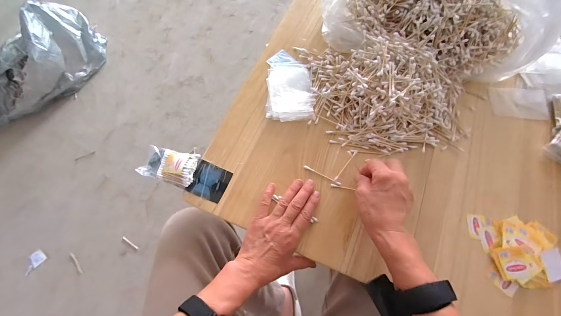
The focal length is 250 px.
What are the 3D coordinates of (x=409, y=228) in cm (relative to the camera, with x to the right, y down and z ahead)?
(21.3, 11.7, 41.0)

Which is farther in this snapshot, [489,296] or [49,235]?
[49,235]

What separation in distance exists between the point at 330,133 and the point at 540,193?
0.366 metres

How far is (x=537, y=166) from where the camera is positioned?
1.443 feet

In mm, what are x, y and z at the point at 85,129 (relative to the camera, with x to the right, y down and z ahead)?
(-808, -119, 1027)

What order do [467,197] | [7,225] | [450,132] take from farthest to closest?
[7,225], [450,132], [467,197]

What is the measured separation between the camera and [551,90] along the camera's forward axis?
0.484 metres

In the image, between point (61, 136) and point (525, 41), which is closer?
point (525, 41)

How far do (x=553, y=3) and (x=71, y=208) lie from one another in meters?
1.470

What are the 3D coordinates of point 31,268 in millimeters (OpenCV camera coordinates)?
(-856, 379, 854)

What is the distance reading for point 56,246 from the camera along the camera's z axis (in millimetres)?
929

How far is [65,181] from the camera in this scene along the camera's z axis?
985 millimetres

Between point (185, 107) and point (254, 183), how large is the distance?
789mm

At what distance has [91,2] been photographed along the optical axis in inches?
51.77

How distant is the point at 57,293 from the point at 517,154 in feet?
4.375

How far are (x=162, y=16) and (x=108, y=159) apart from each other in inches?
31.05

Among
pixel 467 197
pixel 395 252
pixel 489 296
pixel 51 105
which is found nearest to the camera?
pixel 395 252

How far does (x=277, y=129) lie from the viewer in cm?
47.8

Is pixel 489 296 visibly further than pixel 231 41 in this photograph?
No

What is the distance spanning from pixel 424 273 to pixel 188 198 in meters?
0.361

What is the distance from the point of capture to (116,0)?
1.319 m

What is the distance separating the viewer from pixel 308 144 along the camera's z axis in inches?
18.39

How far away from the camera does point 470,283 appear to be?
38.0 cm
